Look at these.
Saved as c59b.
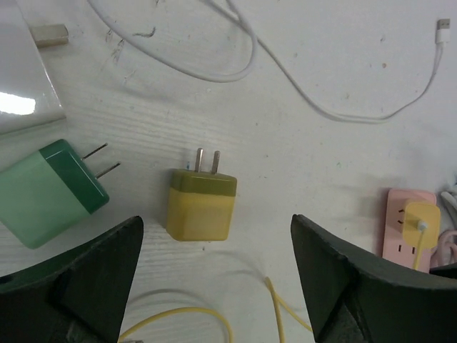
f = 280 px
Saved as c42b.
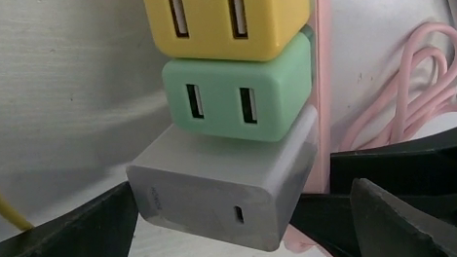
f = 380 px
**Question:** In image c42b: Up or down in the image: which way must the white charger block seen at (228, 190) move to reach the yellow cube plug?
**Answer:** Up

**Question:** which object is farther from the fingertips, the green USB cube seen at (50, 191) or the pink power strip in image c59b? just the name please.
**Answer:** The pink power strip

